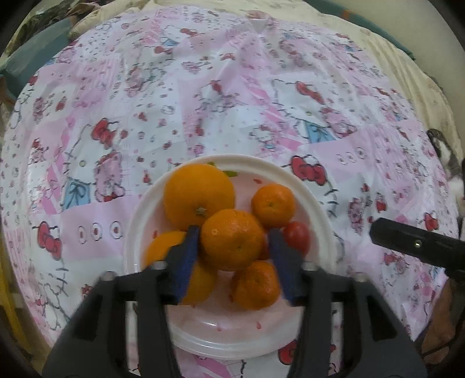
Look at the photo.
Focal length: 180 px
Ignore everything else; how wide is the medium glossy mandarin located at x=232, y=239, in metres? Roughly 0.042 metres.
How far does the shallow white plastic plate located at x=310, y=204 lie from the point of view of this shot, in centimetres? Roughly 17.2 centimetres.
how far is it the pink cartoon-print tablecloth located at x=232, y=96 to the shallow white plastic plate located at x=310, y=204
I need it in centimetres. Roughly 18.0 centimetres.
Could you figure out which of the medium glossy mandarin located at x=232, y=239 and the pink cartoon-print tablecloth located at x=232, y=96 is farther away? The pink cartoon-print tablecloth.
